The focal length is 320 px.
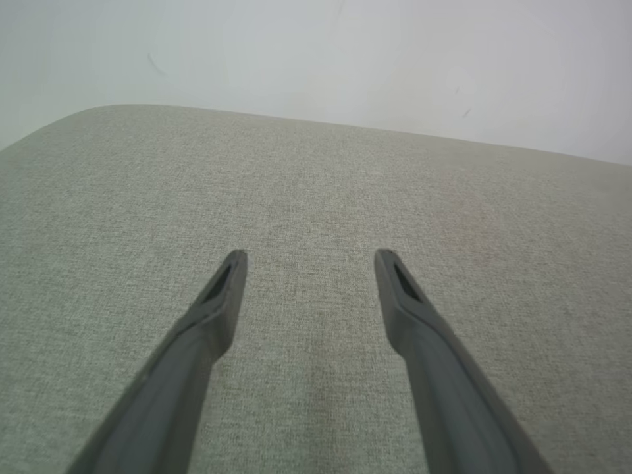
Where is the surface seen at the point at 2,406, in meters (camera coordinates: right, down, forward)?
(-0.135, 0.073, 0.121)

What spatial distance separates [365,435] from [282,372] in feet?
0.15

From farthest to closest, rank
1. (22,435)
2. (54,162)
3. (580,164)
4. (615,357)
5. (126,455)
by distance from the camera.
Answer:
1. (580,164)
2. (54,162)
3. (615,357)
4. (22,435)
5. (126,455)

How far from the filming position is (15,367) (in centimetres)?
13.3

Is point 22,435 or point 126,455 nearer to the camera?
point 126,455

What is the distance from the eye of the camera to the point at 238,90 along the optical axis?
0.56 meters

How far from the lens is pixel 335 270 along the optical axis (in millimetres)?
194

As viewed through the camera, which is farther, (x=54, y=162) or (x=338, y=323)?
(x=54, y=162)

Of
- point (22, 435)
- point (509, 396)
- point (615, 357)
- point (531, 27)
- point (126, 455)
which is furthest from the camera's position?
point (531, 27)

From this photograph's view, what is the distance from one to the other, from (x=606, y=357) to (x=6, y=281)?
339mm

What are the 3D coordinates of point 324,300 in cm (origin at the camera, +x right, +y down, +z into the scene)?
(0.4, 3.6, 17.8)

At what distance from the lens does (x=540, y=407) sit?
5.85 inches

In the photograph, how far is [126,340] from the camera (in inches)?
5.87

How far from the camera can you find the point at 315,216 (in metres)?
0.23

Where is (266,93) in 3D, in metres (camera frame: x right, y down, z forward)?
(-0.088, -0.251, 0.566)

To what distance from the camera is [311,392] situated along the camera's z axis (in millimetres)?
143

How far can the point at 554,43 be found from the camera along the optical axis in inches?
20.58

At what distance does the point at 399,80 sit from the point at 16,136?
72.5 centimetres

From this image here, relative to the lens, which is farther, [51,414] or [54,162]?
[54,162]

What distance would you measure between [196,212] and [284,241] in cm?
6.7

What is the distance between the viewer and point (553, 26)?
50.9 centimetres

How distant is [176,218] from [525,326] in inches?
8.94

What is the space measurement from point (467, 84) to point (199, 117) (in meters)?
0.46
